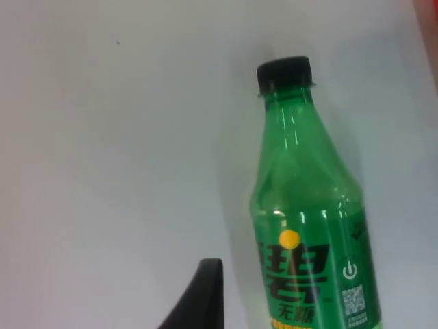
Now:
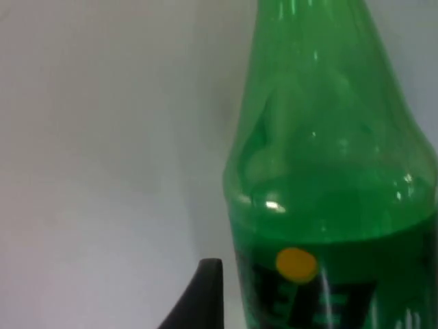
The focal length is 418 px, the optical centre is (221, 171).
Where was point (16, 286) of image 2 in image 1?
[119, 284]
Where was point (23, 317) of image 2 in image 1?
[122, 305]
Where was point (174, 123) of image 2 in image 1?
[216, 178]
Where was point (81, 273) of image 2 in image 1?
[159, 274]
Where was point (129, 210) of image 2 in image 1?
[189, 232]
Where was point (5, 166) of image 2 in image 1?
[119, 206]
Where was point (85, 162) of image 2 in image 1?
[164, 203]
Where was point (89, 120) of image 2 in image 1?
[167, 178]
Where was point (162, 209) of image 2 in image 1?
[209, 231]
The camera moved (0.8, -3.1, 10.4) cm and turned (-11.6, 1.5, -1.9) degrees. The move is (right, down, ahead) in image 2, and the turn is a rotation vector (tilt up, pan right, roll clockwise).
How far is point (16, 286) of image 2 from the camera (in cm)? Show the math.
Same point in image 1: (119, 284)
Lens distortion: small
Corrected for the turn = (119, 284) rotated by (11.6, -1.5, 1.9) degrees = (109, 194)
Disparity in x = 109 - 16 = 93 px
Pixels from centre = 109 - 221 = -112 px
Depth = (focal length × move right - pixels from centre × move ahead) / disparity = (418 × 0.8 - (-112) × 10.4) / 93 = (334.4 - (-1164.8)) / 93 = 1499.2 / 93 = 16.1 cm
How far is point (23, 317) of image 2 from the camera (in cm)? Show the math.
Same point in image 1: (122, 305)
Lens distortion: small
Corrected for the turn = (122, 305) rotated by (11.6, -1.5, 1.9) degrees = (112, 213)
Disparity in y = 213 - 317 = -104 px
Pixels from centre = 213 - 171 = 42 px
Depth = (focal length × move down - pixels from centre × move ahead) / disparity = (418 × (-3.1) - 42 × 10.4) / (-104) = (-1295.8 - 436.8) / (-104) = -1732.6 / (-104) = 16.7 cm
